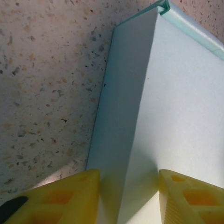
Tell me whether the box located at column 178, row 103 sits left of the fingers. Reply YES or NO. NO
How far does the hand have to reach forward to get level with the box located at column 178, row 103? Close to 2.2 centimetres.
